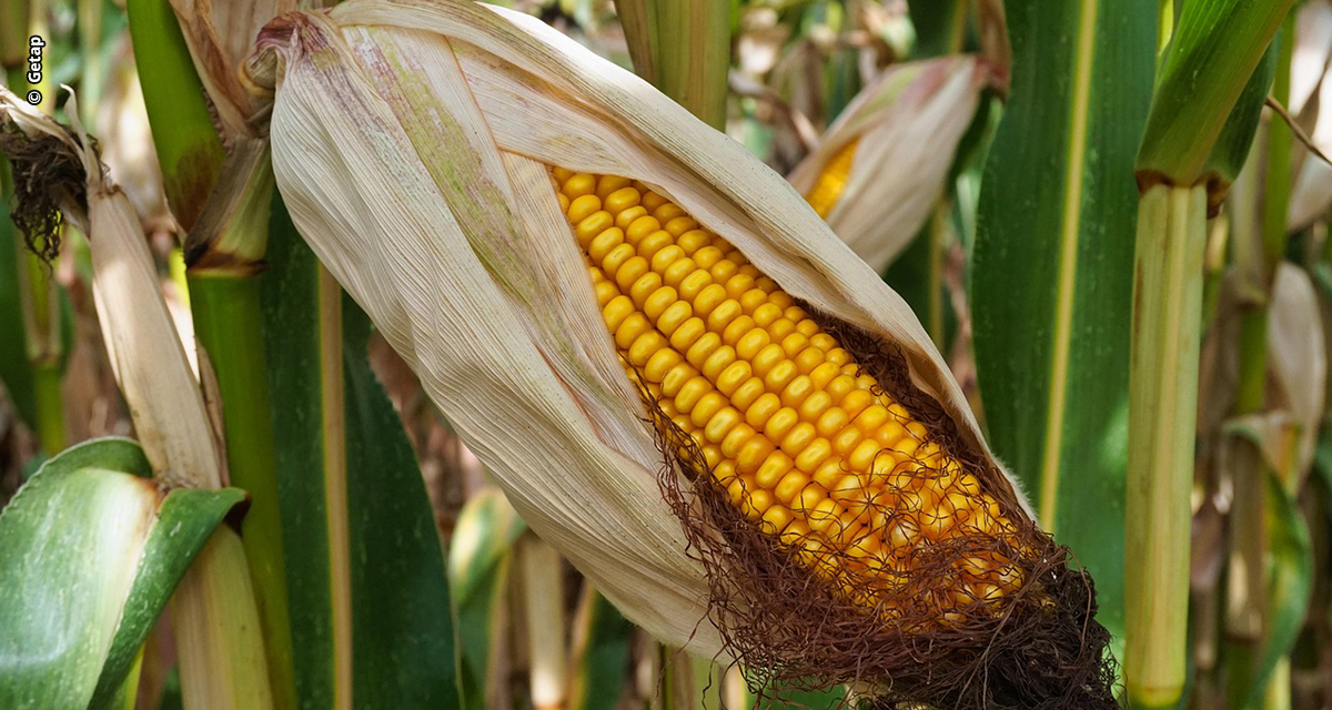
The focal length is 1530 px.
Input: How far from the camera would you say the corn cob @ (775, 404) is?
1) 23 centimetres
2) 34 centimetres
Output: 2) 34 centimetres
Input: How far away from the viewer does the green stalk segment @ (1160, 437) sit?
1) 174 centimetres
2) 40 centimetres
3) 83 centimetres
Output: 2) 40 centimetres
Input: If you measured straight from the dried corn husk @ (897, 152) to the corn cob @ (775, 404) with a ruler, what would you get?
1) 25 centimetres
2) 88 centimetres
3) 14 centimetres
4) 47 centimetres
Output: 1) 25 centimetres
